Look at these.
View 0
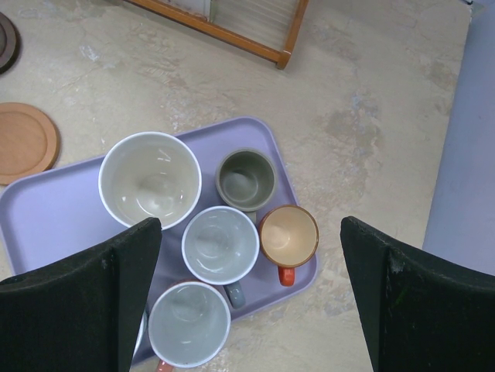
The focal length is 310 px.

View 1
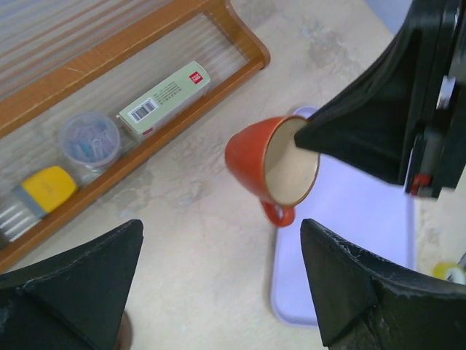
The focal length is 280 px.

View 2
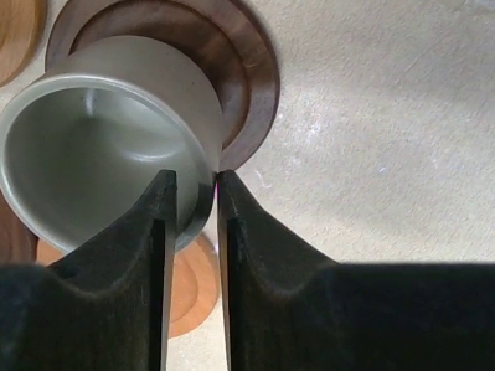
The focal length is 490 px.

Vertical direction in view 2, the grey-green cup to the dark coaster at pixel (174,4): up.
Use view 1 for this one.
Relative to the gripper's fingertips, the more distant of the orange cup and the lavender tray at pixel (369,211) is the lavender tray.
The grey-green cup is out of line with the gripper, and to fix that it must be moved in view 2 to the right.
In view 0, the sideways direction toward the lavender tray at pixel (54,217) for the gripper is left.
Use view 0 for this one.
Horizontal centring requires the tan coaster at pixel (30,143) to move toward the right.
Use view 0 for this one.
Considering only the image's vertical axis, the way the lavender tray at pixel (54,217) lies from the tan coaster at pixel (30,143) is down.
